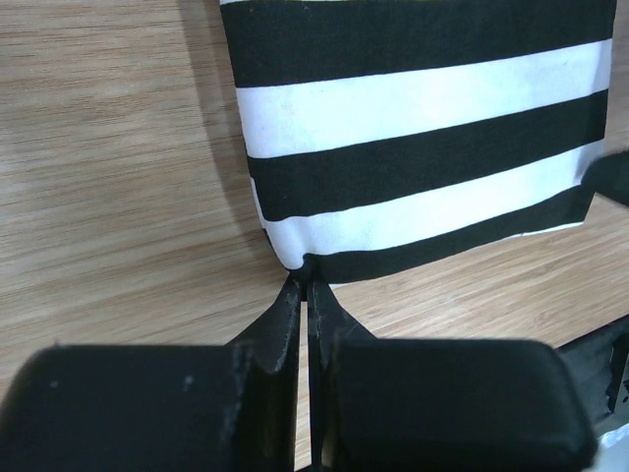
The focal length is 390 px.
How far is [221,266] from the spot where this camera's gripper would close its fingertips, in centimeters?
3.3

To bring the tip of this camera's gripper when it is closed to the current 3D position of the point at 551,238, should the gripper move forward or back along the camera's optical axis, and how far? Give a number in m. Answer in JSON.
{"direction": "forward", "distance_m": 0.060}

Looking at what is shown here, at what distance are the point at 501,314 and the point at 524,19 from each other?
0.146m

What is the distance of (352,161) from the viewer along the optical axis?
0.416 feet

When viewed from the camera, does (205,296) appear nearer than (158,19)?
No

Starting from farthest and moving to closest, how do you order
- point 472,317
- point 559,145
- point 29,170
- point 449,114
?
point 472,317
point 559,145
point 449,114
point 29,170

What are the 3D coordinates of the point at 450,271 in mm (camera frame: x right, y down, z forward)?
(65, 16, 186)

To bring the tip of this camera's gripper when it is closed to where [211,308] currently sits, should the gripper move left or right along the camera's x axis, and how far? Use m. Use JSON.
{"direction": "left", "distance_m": 0.035}

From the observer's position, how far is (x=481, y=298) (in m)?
0.202

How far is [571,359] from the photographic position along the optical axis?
0.833 ft

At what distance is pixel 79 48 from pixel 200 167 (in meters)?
0.045

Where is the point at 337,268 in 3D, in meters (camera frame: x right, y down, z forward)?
(0.008, 0.011, 0.141)

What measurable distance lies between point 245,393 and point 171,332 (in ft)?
0.366

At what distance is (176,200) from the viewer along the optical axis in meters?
0.125

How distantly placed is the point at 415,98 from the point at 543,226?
0.096 metres

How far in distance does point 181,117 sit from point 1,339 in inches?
3.47

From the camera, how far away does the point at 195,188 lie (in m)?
0.127

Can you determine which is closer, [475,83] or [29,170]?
[29,170]

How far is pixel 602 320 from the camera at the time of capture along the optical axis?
0.850 feet

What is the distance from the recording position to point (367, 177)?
0.426 feet

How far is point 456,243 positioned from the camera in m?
0.158

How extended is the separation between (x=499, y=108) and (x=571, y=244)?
0.397ft

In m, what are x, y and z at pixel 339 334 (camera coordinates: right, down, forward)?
(0.006, 0.022, 0.089)

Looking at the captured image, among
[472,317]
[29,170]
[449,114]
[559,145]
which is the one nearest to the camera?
[29,170]

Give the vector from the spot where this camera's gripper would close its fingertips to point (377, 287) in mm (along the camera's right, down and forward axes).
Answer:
(31, 4, 22)

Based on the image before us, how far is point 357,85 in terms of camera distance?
121 mm

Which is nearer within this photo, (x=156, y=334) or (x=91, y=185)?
(x=91, y=185)
